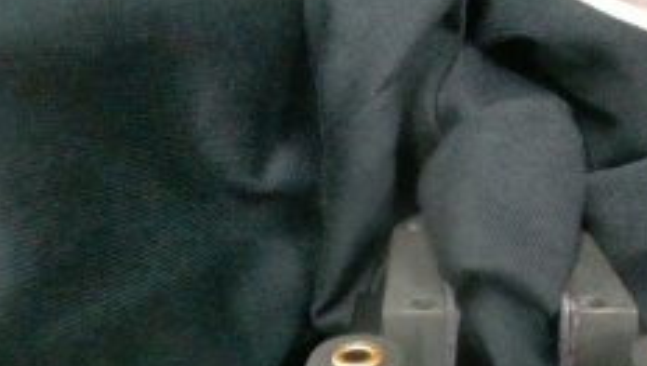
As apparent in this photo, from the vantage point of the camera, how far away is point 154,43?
3.51 inches

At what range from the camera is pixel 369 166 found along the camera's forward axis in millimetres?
88

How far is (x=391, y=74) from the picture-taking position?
88mm

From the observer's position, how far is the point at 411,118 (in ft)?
0.292

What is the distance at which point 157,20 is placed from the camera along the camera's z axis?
3.53 inches

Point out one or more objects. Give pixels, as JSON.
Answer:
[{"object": "black garment", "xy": [506, 210]}]

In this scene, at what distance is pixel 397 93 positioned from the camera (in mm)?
88
